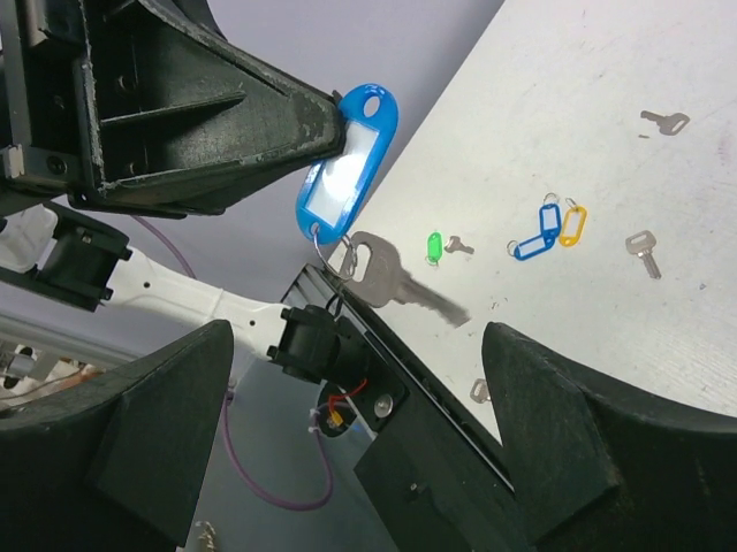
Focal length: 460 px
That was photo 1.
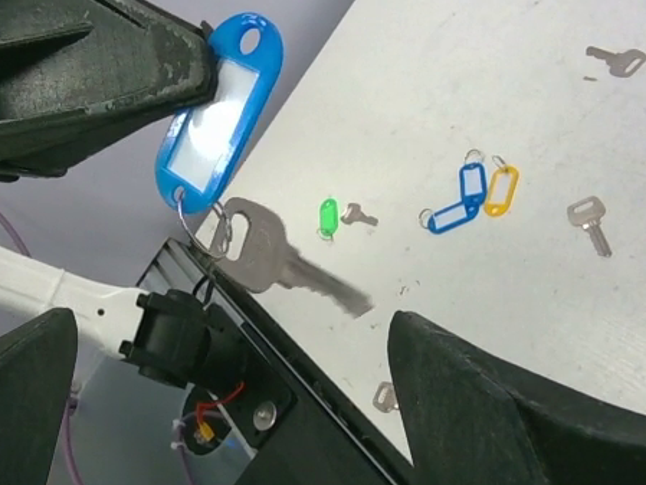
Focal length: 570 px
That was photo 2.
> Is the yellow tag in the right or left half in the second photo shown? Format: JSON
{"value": "right"}
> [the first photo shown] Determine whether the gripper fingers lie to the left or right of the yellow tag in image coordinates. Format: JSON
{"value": "left"}
